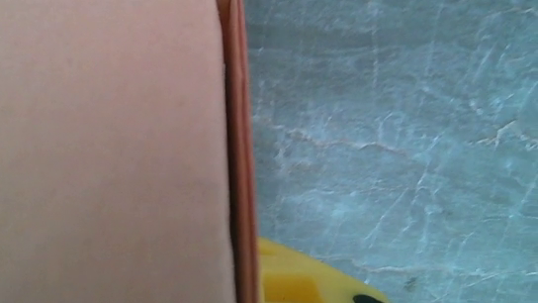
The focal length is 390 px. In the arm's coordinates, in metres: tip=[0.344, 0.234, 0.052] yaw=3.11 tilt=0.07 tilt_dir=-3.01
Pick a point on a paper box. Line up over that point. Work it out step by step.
Paper box: pixel (79, 195)
Spot straight below the gripper: (218, 166)
Error right in the picture: about -0.020 m
Error up in the picture: about 0.040 m (as if seen from straight overhead; perspective puts the point's pixel below the landing spot)
Picture right, in the arm's axes = (cos(yaw), sin(yaw)) = (cos(3.11), sin(3.11)) = (-1.000, 0.032)
Picture up, in the arm's axes = (-sin(yaw), cos(yaw)) = (-0.032, -1.000)
Move = error right * picture right + error up * picture up = -0.020 * (-1.000, 0.032) + 0.040 * (-0.032, -1.000) = (0.019, -0.041) m
New position = tip + move = (0.344, 0.234) + (0.019, -0.041) = (0.363, 0.193) m
Distance to move = sqrt(0.019^2 + (-0.041)^2) = 0.045 m
Lined up to begin with (within 0.02 m)? 0.045 >= 0.02, so no
